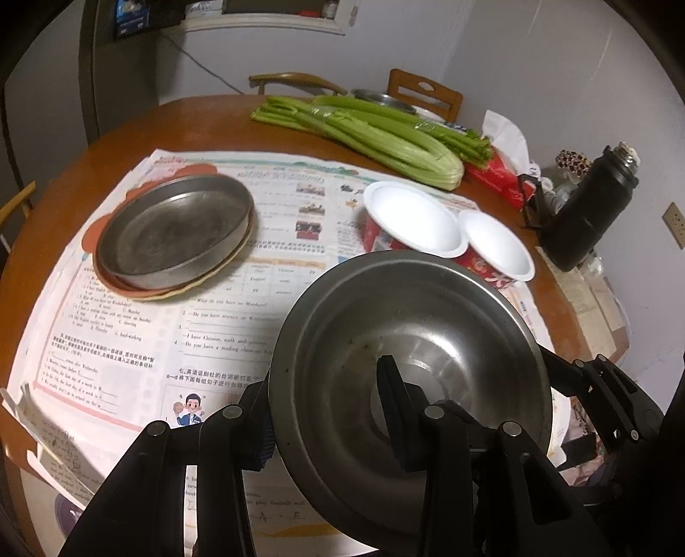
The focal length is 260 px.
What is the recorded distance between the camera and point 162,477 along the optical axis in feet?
0.15

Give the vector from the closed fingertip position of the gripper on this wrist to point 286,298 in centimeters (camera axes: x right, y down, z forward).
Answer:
(-4.0, -3.0, 7.5)

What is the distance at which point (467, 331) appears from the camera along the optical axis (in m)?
0.15

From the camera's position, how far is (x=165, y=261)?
0.564 ft

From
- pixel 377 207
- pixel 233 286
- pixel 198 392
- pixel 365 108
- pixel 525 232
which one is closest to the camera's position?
pixel 198 392

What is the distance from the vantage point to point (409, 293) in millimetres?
142

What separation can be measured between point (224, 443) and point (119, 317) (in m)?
0.17

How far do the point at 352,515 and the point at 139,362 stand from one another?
6.75 inches

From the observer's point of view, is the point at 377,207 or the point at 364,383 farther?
the point at 377,207

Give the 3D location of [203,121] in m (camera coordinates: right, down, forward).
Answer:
(-0.267, -0.340, 0.392)

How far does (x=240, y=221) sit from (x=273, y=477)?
175 mm

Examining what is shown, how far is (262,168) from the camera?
313mm

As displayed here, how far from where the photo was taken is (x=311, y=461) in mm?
73

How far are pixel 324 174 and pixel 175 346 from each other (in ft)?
0.91

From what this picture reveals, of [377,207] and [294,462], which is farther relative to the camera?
[377,207]

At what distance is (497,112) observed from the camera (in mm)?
810

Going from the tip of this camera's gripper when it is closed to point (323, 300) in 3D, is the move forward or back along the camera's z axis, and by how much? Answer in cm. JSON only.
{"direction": "back", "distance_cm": 2.2}

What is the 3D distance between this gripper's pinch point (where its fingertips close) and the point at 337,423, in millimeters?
32

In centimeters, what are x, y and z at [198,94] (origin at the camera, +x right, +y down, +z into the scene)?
(-71.6, -102.5, 92.6)

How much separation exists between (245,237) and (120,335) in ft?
0.43

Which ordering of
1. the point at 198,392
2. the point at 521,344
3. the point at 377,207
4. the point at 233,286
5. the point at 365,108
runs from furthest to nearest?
the point at 365,108 > the point at 377,207 > the point at 233,286 > the point at 198,392 > the point at 521,344

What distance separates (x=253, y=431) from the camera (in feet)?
0.24

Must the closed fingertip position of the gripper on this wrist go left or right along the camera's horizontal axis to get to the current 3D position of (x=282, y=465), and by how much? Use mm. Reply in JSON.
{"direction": "left", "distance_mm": 34}

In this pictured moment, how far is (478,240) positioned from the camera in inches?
11.27

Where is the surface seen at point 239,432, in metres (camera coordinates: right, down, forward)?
(-0.031, 0.043, 0.070)

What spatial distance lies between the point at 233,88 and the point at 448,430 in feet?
4.98

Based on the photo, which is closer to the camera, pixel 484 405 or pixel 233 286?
pixel 484 405
